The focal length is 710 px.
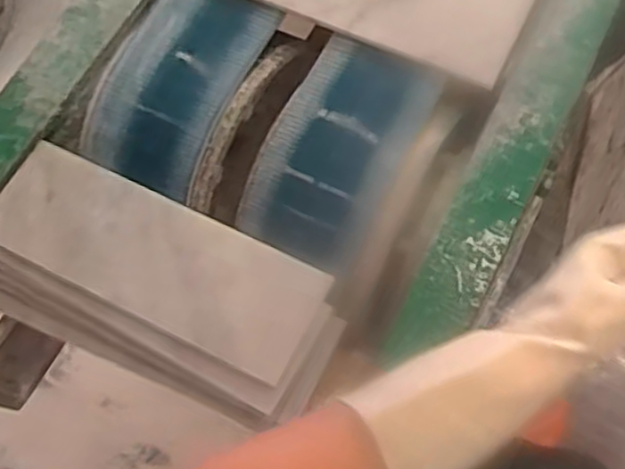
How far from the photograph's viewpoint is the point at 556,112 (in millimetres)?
600

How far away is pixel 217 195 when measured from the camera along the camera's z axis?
75.0 centimetres

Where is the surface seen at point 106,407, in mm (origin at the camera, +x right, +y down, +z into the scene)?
(-357, 302, 1308)

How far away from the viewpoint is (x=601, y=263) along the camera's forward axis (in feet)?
1.406

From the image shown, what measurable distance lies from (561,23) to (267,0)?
0.882ft

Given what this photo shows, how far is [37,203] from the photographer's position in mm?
655

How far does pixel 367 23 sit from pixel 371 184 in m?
0.146

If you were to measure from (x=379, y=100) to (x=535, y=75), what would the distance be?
143mm

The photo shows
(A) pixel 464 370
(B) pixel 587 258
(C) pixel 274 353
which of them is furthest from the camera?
(C) pixel 274 353

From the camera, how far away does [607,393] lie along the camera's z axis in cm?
112.5

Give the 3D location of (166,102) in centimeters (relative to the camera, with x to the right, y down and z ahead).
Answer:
(-12.7, -11.7, 64.4)

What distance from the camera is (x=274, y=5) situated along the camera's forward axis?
0.644 m

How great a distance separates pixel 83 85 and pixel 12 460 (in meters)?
0.854

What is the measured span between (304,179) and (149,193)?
0.141 metres

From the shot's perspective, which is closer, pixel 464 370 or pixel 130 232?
pixel 464 370

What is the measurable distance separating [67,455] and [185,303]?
0.829 metres

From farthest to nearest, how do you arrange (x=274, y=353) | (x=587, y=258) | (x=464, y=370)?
(x=274, y=353)
(x=587, y=258)
(x=464, y=370)

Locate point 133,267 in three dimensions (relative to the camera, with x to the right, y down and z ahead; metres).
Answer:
(-0.148, 0.027, 0.618)

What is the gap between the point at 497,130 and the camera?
0.598 metres

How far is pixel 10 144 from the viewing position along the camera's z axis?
67.7 cm

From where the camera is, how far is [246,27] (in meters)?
0.646

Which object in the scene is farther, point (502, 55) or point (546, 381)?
point (502, 55)

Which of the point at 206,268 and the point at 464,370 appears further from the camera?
the point at 206,268
